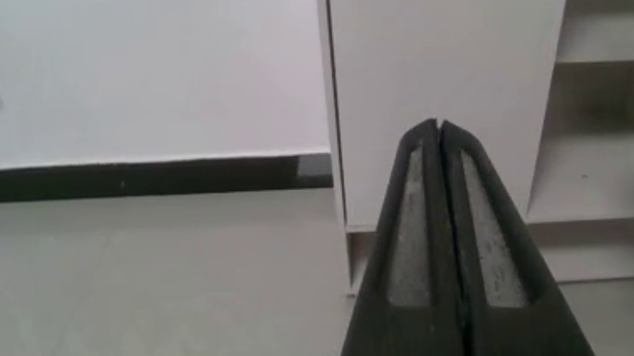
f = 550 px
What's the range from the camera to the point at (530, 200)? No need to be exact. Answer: Around 67 cm.
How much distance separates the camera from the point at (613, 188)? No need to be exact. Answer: Around 67 cm.
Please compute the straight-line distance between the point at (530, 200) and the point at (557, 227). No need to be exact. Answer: Around 14 cm.
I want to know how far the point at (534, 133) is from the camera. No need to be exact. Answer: Around 56 cm.
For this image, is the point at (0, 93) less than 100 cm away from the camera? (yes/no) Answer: Yes.
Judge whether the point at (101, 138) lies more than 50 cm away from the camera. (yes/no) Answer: Yes.
